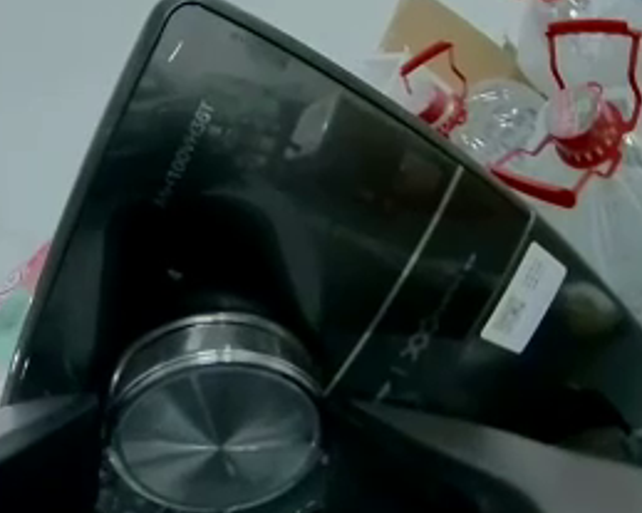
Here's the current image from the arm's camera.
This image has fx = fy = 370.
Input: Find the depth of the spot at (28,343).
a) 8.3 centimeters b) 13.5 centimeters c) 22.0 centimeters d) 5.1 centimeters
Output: a)
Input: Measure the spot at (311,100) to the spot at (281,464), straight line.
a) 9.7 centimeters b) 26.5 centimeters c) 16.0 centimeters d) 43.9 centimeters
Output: a)
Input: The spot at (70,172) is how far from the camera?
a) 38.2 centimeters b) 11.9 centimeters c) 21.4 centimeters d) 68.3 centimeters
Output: d)
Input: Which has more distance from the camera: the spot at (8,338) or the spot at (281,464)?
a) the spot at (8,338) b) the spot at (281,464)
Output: a)
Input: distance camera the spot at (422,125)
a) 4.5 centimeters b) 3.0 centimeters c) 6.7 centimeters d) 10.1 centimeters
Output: d)
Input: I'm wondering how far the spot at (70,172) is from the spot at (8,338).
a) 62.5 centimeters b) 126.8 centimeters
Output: a)
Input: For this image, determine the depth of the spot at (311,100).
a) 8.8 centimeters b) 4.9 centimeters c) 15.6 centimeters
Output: a)
